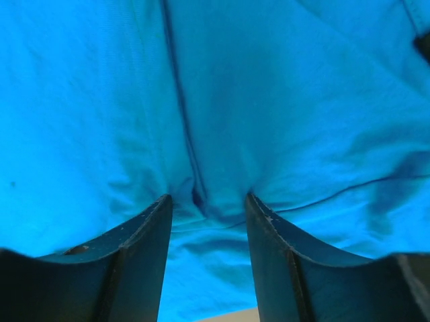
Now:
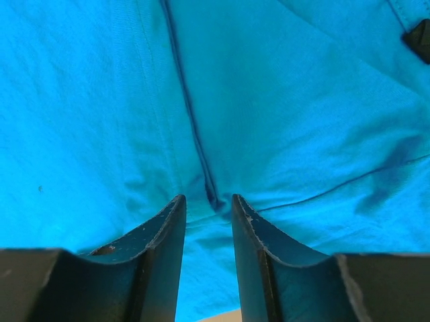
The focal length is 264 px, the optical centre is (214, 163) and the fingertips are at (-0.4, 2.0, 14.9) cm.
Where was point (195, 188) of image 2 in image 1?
[184, 190]
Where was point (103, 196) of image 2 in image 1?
[85, 196]
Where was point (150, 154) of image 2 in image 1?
[137, 153]
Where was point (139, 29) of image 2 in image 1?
[130, 15]
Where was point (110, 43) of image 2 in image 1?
[96, 29]
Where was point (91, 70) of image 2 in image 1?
[73, 59]
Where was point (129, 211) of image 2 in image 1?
[112, 212]
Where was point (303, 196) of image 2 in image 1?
[303, 202]
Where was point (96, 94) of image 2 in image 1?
[79, 85]
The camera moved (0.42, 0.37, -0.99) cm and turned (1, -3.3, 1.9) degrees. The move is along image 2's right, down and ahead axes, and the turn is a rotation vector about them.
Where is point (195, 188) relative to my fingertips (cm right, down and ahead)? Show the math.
Same point in image 1: (184, 190)
Lens distortion: small
With the camera's turn undone = (184, 190) rotated by (-1, 3.3, -1.9) degrees = (200, 195)
Disparity in y = 195 - 188 = 7 px, too small to triangulate
Depth ≈ 16.4 cm
Right of the camera = (x - centre x) * depth / focal length = (195 - 214) * 16.4 / 264 = -1.2 cm
Down from the camera = (y - centre y) * depth / focal length = (188 - 163) * 16.4 / 264 = 1.6 cm
From the fingertips = (right, down, depth) - fingertips = (-1.2, 1.6, 16.4) - (-0.4, 2.0, 14.9) = (-0.8, -0.4, 1.5) cm
Would the fingertips close on that exact spot? maybe
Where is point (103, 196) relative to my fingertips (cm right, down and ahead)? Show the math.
Same point in image 1: (85, 196)
Lens distortion: small
With the camera's turn undone = (85, 196) rotated by (-1, 3.3, -1.9) degrees = (104, 204)
Disparity in y = 204 - 196 = 8 px, too small to triangulate
Depth ≈ 19.2 cm
Right of the camera = (x - centre x) * depth / focal length = (103 - 214) * 19.2 / 264 = -8.1 cm
Down from the camera = (y - centre y) * depth / focal length = (196 - 163) * 19.2 / 264 = 2.4 cm
From the fingertips = (right, down, depth) - fingertips = (-8.1, 2.4, 19.2) - (-0.4, 2.0, 14.9) = (-7.7, 0.4, 4.3) cm
Would the fingertips close on that exact spot? no
